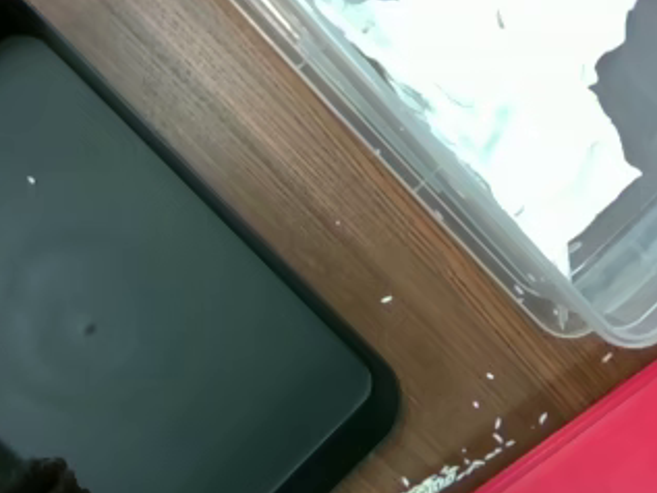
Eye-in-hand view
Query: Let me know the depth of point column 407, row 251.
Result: Around 34.4 centimeters.
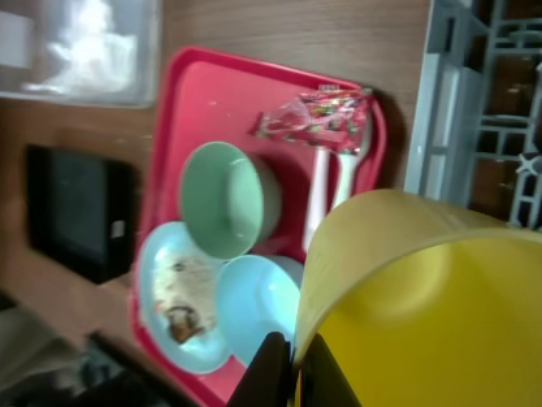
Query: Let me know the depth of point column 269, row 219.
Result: Around 40.5 centimeters.
